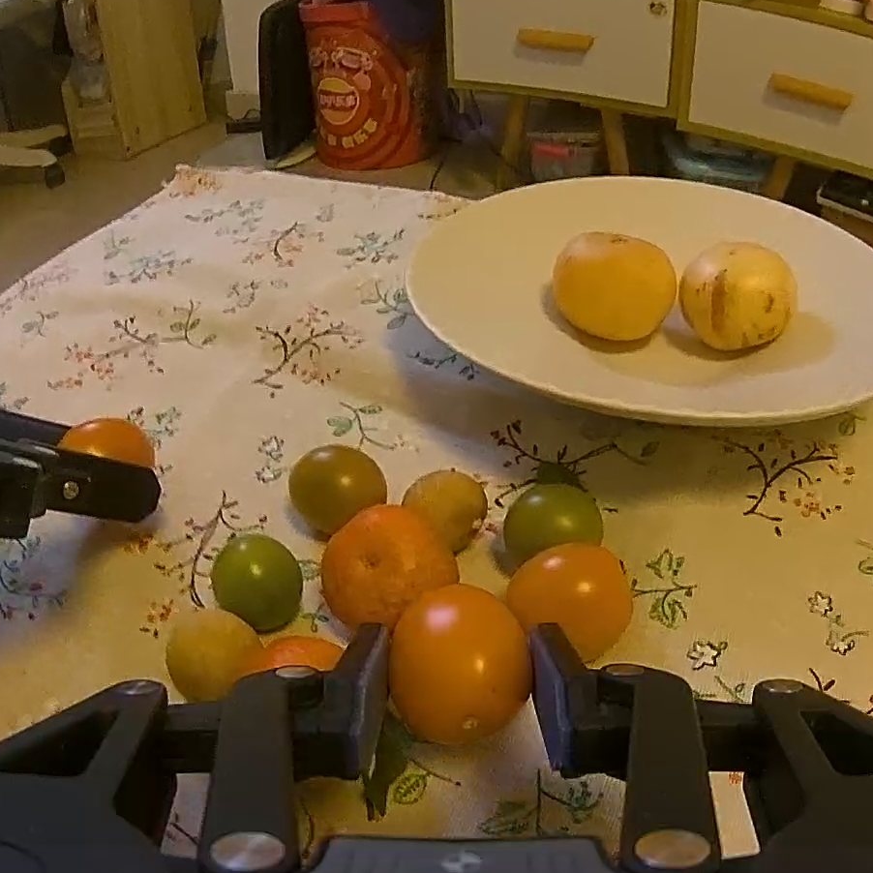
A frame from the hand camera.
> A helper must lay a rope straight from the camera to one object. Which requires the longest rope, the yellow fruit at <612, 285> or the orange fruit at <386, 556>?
The yellow fruit.
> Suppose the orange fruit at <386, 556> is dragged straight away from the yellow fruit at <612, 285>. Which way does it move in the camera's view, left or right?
Left.
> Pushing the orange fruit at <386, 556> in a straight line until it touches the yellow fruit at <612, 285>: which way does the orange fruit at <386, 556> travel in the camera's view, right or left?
Right.
